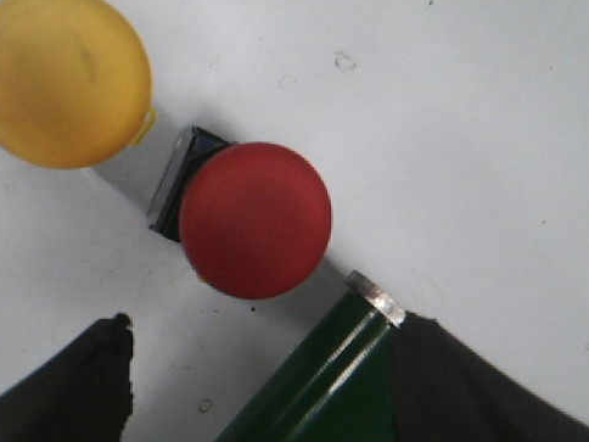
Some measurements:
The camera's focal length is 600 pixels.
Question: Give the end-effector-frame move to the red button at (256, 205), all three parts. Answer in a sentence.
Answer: The end effector reaches the red button at (256, 205) with its fingertips after moving 0.1 centimetres left, 2.5 centimetres up and 3.9 centimetres forward.

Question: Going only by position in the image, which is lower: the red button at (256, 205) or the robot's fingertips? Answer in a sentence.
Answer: The robot's fingertips are lower in the image.

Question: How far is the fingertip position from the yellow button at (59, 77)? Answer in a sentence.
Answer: The yellow button at (59, 77) lies roughly 7.9 centimetres from the fingertips.

